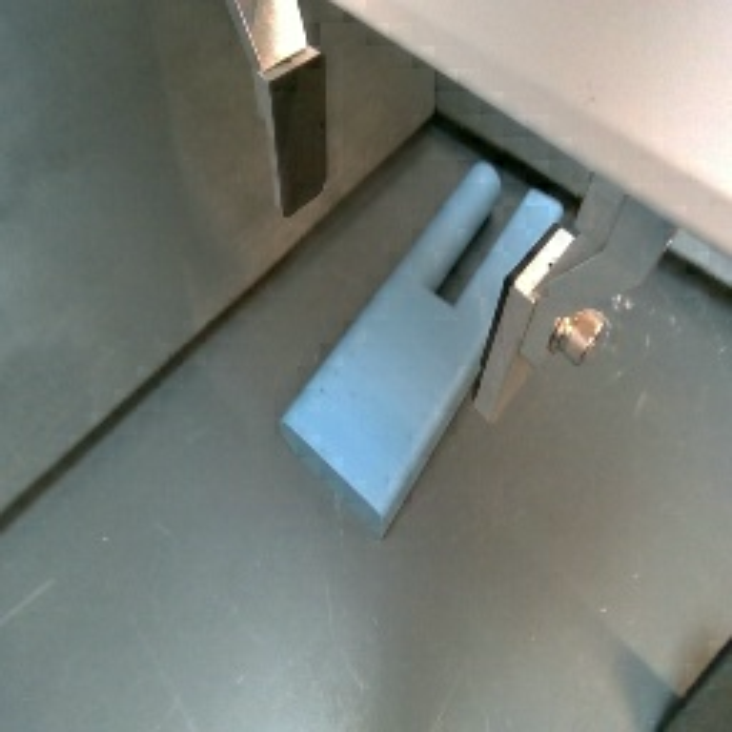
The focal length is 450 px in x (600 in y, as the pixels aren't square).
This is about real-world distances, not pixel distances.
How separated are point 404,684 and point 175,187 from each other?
7.05 inches

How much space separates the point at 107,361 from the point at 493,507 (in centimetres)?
16.6

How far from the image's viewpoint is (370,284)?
0.745 feet

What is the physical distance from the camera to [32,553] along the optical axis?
174 mm

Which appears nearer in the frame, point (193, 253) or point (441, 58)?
point (441, 58)

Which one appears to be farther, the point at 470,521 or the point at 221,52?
the point at 221,52

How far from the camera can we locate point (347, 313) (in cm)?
22.0

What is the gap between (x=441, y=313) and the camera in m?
0.192

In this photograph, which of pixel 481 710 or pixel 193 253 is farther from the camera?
pixel 193 253

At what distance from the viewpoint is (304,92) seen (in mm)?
138

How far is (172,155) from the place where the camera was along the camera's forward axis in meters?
0.200

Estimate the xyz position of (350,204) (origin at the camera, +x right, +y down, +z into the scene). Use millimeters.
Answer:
(-4, -70, 254)

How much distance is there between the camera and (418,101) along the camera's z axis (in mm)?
269

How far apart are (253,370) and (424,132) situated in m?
0.161

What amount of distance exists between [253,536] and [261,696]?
0.042m

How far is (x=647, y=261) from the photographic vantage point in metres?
0.084

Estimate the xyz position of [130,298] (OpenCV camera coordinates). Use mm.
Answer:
(-99, -23, 193)

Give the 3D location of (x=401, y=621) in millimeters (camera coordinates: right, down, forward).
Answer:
(16, 67, 157)

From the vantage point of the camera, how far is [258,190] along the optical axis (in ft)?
0.723

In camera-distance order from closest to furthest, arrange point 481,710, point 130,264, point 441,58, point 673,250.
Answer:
point 441,58 → point 481,710 → point 130,264 → point 673,250

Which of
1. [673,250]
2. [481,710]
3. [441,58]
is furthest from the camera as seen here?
[673,250]

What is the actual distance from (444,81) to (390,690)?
0.250 meters

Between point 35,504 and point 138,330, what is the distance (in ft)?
0.220
